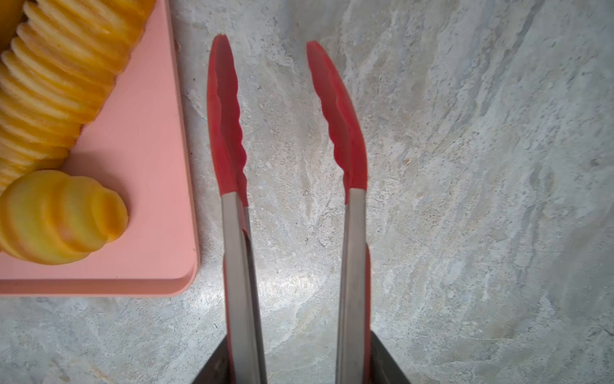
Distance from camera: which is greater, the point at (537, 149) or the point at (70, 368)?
point at (70, 368)
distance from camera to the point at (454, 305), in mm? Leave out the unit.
217
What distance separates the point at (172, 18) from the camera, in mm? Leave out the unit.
186
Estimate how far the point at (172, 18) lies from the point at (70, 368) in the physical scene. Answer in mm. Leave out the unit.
343
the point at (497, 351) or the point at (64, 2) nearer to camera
point at (64, 2)
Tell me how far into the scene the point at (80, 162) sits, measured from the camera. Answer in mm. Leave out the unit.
203
